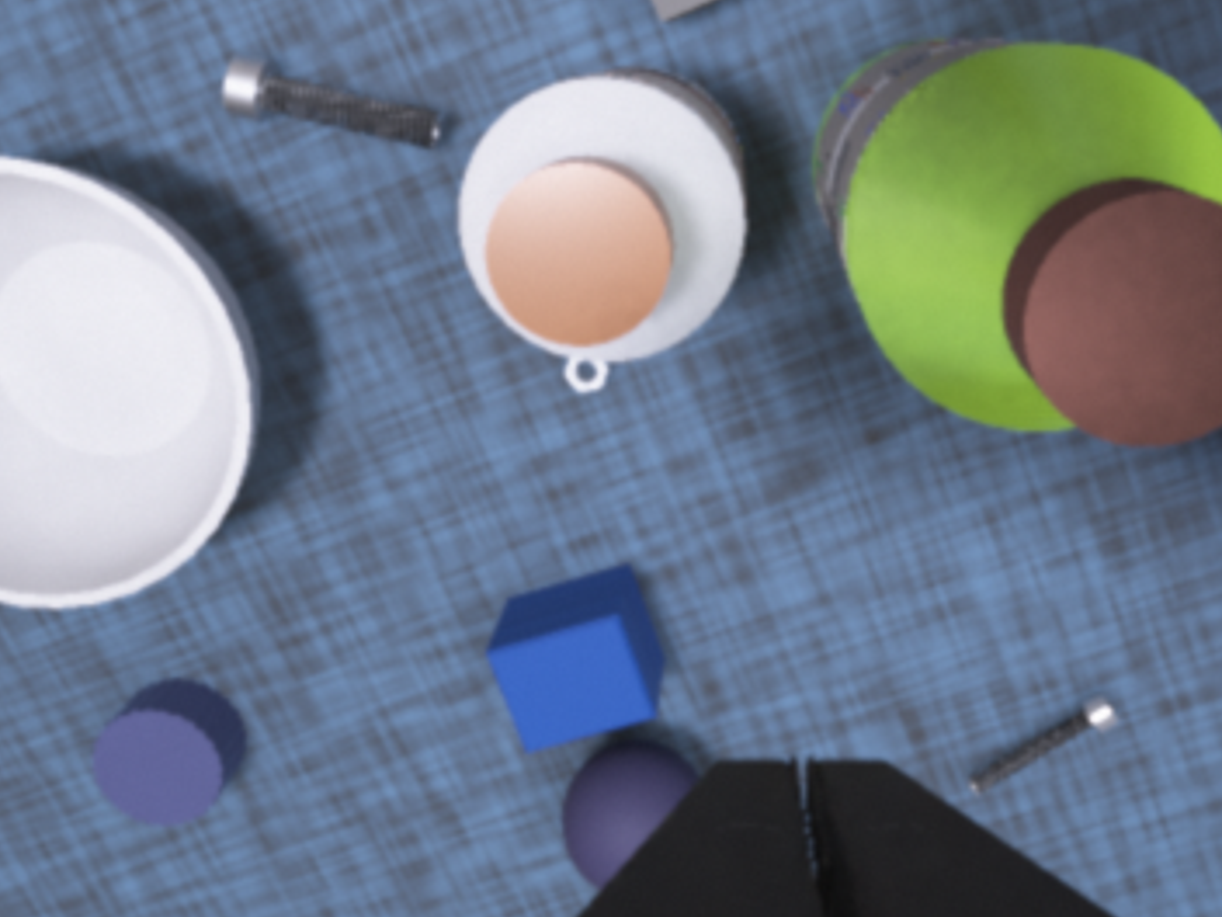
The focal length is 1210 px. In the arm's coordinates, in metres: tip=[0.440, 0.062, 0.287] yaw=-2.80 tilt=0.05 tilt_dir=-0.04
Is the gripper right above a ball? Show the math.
Ball: at (619, 804)
Spot straight below the gripper: (763, 276)
Gap right in the image ≈ -0.034 m
Gap up in the image ≈ -0.130 m
Image right, in the arm's axes = (cos(yaw), sin(yaw)) = (cos(-2.80), sin(-2.80)) = (-0.942, -0.335)
Image up, in the arm's axes = (-sin(yaw), cos(yaw)) = (0.335, -0.942)
Move = gap right × image right + gap up × image up = -0.034 × (-0.942, -0.335) + (-0.130) × (0.335, -0.942) = (-0.012, 0.134) m
New position = tip + move = (0.440, 0.062) + (-0.012, 0.134) = (0.428, 0.196) m
Length of the move = √((-0.012)² + 0.134²) = 0.135 m
Lined up (within 0.02 m)? 0.135 ≥ 0.02, so no
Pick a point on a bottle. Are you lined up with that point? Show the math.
Bottle: at (602, 220)
Spot straight below the gripper: (763, 276)
Gap right in the image ≈ -0.028 m
Gap up in the image ≈ 0.031 m
Image right, in the arm's axes = (cos(yaw), sin(yaw)) = (cos(-2.80), sin(-2.80)) = (-0.942, -0.335)
Image up, in the arm's axes = (-sin(yaw), cos(yaw)) = (0.335, -0.942)
Move = gap right × image right + gap up × image up = -0.028 × (-0.942, -0.335) + 0.031 × (0.335, -0.942) = (0.037, -0.020) m
New position = tip + move = (0.440, 0.062) + (0.037, -0.020) = (0.477, 0.042) m
Length of the move = √(0.037² + (-0.020)²) = 0.042 m
Lined up (within 0.02 m)? 0.042 ≥ 0.02, so no
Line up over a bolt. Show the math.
Bolt: at (324, 105)
Spot straight below the gripper: (763, 276)
Gap right in the image ≈ -0.106 m
Gap up in the image ≈ 0.042 m
Image right, in the arm's axes = (cos(yaw), sin(yaw)) = (cos(-2.80), sin(-2.80)) = (-0.942, -0.335)
Image up, in the arm's axes = (-sin(yaw), cos(yaw)) = (0.335, -0.942)
Move = gap right × image right + gap up × image up = -0.106 × (-0.942, -0.335) + 0.042 × (0.335, -0.942) = (0.114, -0.004) m
New position = tip + move = (0.440, 0.062) + (0.114, -0.004) = (0.554, 0.058) m
Length of the move = √(0.114² + (-0.004)²) = 0.114 m
Lined up to begin with (within 0.02 m)? 0.114 ≥ 0.02, so no
